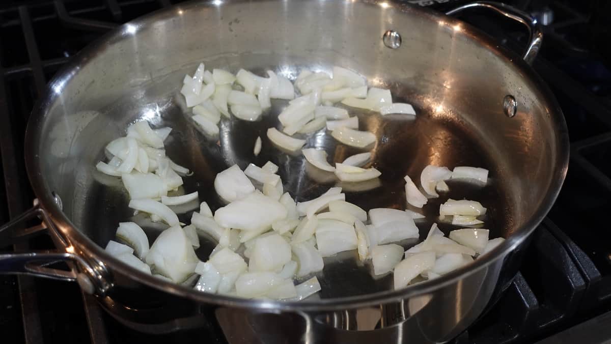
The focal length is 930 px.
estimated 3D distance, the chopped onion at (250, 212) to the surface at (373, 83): 17.2 centimeters
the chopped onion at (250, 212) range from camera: 53.6 centimeters
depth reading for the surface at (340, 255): 53.1 centimeters
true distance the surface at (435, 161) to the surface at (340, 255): 11.0 centimeters
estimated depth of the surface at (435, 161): 60.1 centimeters
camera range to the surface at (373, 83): 66.2 centimeters
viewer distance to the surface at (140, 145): 59.3 centimeters
